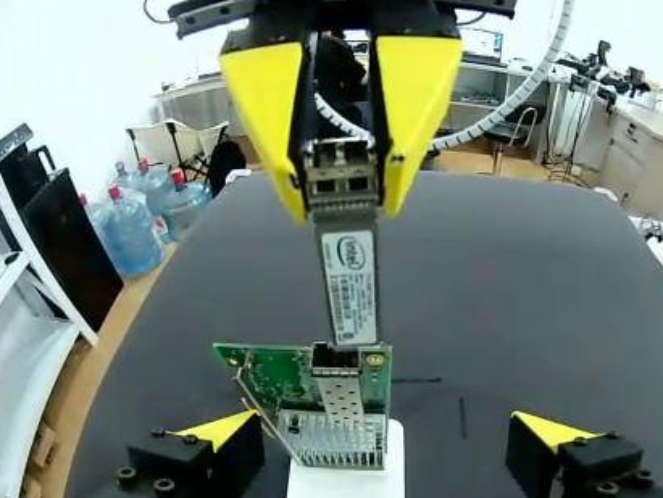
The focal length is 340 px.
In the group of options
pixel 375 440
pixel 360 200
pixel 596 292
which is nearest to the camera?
pixel 360 200

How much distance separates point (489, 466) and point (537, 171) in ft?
8.301

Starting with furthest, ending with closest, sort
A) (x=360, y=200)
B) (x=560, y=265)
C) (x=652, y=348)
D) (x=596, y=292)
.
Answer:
(x=560, y=265)
(x=596, y=292)
(x=652, y=348)
(x=360, y=200)

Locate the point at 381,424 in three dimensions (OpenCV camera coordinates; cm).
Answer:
(2.1, 7.9, 13.7)

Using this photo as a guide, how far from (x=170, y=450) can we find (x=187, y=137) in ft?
6.688

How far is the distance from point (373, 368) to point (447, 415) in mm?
155

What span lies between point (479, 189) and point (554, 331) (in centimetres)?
27.1

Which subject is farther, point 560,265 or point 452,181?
point 452,181

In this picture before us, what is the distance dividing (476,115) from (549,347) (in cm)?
253.9

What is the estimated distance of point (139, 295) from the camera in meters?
1.523

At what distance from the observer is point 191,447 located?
0.069m

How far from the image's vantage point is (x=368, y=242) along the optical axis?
0.092 metres

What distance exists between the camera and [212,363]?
0.286 metres

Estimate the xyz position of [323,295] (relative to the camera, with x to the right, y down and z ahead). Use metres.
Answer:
(-0.008, 0.046, 0.337)

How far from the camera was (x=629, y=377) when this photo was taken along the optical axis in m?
0.208

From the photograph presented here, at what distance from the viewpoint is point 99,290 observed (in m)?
1.402

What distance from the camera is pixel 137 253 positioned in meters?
1.577

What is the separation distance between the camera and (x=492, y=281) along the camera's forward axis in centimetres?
32.9

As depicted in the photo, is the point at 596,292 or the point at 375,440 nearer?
the point at 375,440

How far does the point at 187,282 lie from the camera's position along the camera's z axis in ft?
1.239

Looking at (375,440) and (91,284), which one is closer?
(375,440)

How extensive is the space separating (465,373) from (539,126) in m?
2.517

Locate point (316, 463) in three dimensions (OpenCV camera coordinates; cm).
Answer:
(-1.3, 12.6, 17.3)
